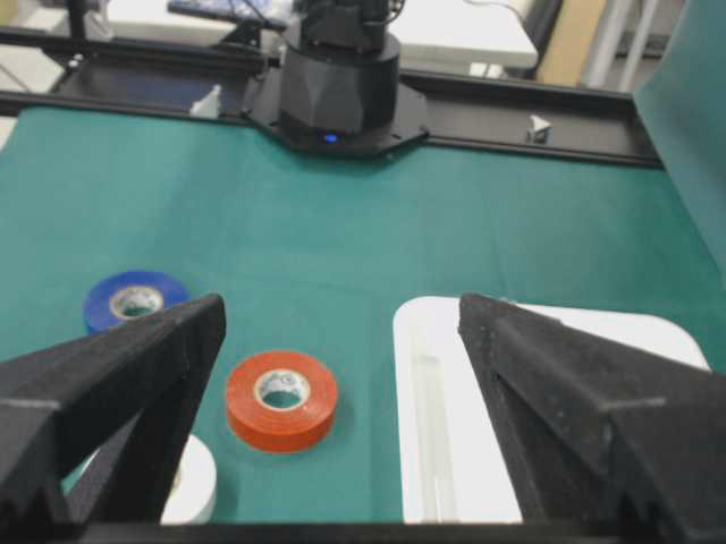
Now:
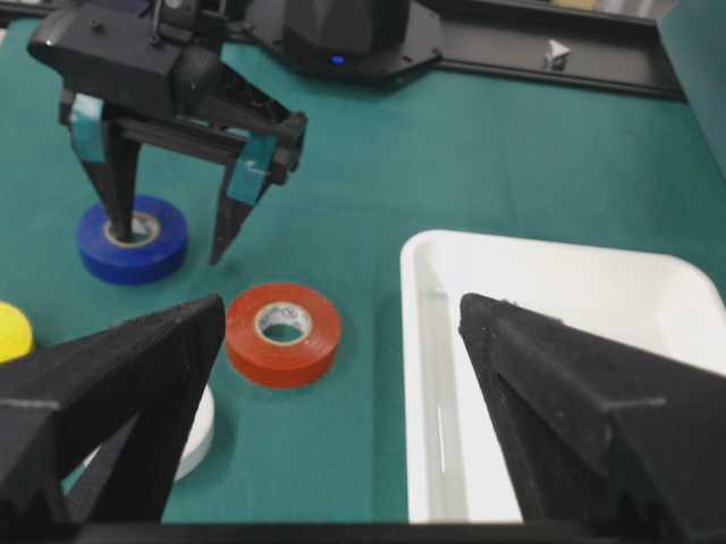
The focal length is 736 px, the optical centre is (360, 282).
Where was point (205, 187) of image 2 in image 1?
[206, 261]
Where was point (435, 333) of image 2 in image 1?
[428, 396]
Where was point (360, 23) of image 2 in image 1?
[351, 104]
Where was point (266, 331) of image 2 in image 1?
[265, 398]
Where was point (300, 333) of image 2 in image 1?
[298, 399]
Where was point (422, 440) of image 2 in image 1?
[418, 499]
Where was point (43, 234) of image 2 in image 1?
[51, 309]
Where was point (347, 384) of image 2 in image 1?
[345, 448]
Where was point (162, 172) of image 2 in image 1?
[165, 248]
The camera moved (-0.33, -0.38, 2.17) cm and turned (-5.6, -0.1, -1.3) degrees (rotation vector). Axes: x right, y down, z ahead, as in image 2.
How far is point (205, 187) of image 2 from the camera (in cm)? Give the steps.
Match in image 1: (206, 261)
Lens distortion: small
Corrected for the turn = (206, 261) rotated by (5.6, 0.1, 1.3) degrees = (207, 185)
Shift in x = 207 − 205 = 2 px, too small to triangulate
Depth by eye ≈ 57.1 cm
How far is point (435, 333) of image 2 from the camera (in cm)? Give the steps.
Match in image 1: (428, 396)
Lens distortion: small
Corrected for the turn = (428, 396) rotated by (5.6, 0.1, 1.3) degrees = (427, 325)
Shift in x = 427 − 435 = -8 px, too small to triangulate
Depth by eye ≈ 48.9 cm
